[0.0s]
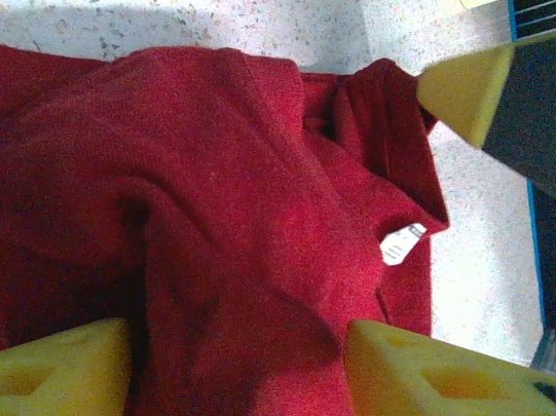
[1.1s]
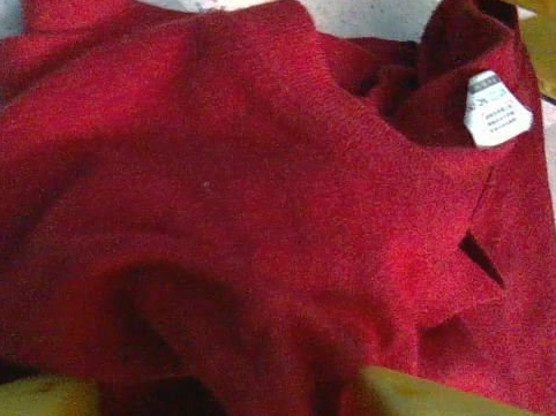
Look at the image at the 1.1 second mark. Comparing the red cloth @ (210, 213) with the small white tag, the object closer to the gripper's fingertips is the red cloth.
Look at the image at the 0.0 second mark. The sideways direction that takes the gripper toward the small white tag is right.
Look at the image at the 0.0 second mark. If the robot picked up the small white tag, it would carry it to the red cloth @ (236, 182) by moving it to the left in the frame.
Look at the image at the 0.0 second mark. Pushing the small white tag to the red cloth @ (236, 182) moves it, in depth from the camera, closer
